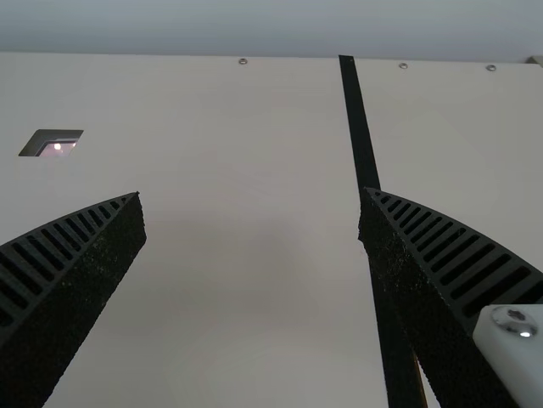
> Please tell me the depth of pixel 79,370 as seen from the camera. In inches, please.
around 10 in
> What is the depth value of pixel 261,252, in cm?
around 32 cm
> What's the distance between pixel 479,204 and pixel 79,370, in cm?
around 41 cm
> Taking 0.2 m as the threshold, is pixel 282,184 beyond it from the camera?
yep
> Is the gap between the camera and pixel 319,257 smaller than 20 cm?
nope
